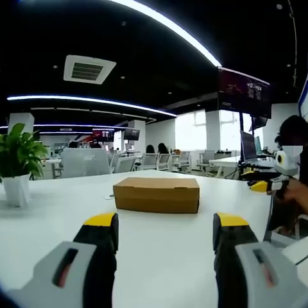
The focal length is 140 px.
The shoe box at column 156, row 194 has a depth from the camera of 0.433 m.
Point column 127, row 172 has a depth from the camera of 1.272 m.
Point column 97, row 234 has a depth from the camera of 0.074 m.
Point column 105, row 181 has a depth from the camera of 0.914 m.
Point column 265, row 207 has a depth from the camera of 0.356 m.
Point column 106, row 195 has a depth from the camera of 0.613 m.
